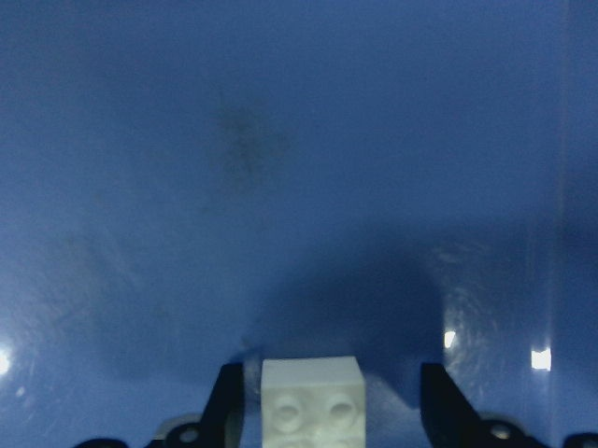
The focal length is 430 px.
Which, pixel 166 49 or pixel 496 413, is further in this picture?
pixel 496 413

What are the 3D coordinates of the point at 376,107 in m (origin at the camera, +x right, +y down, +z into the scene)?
(0.024, -0.038, 0.142)

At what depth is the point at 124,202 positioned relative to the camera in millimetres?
142

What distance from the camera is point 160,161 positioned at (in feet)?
0.462

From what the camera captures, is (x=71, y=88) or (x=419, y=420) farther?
(x=419, y=420)

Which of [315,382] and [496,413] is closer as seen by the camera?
[315,382]

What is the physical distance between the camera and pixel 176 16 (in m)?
0.135

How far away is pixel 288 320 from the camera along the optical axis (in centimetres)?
14.9

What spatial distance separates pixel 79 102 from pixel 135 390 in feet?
0.322

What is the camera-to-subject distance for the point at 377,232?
0.482 ft

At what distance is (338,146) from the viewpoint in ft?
0.469

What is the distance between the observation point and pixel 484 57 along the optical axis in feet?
0.464

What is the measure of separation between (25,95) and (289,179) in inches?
3.44

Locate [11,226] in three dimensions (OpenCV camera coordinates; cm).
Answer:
(-9.5, 0.1, 14.1)

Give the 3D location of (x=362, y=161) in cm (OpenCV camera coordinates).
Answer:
(2.0, -2.0, 14.4)

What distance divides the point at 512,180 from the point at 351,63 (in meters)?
0.067

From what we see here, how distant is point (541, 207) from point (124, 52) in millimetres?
147

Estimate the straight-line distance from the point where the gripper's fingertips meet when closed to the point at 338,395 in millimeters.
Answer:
28

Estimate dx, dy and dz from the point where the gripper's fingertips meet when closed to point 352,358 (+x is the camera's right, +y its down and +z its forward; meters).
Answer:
(0.005, -0.012, -0.013)

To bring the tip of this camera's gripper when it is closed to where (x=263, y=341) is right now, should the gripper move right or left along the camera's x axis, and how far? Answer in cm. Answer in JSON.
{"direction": "left", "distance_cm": 2.6}

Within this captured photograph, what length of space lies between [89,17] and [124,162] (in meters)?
0.046

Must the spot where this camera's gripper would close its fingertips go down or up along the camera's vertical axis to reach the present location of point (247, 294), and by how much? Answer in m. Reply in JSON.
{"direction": "up", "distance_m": 0.034}

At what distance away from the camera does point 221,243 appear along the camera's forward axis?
0.145 metres

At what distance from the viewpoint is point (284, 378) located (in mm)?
136

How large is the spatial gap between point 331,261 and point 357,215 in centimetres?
1.8
